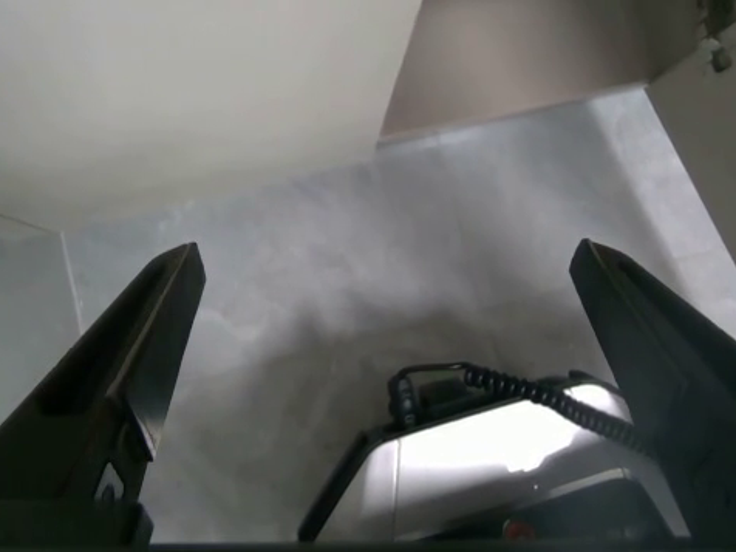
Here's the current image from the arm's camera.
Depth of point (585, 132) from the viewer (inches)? Approximately 30.9 in.
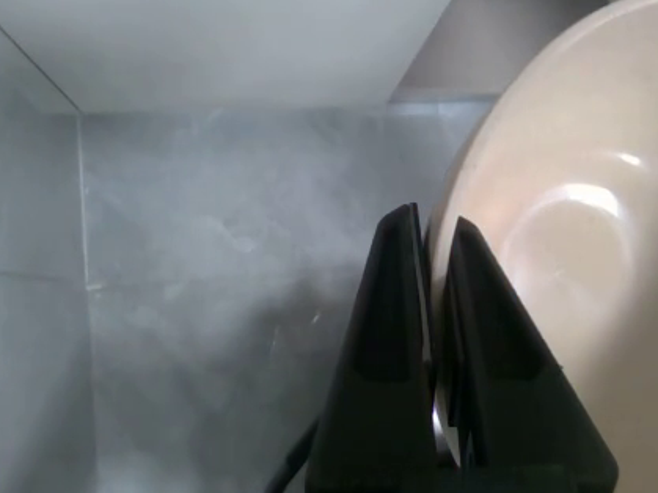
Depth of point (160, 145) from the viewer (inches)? Approximately 31.2 in.
